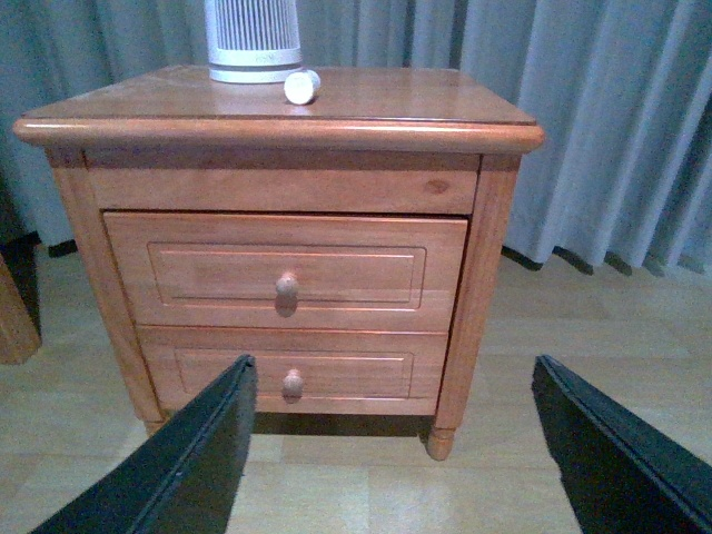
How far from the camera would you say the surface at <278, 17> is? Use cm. 57.4 centimeters
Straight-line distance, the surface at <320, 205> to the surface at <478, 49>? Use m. 0.666 meters
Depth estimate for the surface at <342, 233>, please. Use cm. 47.1 centimeters
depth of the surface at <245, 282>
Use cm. 50.5 centimeters
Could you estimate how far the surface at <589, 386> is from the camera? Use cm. 8.6 centimeters
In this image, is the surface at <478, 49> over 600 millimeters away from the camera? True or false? true
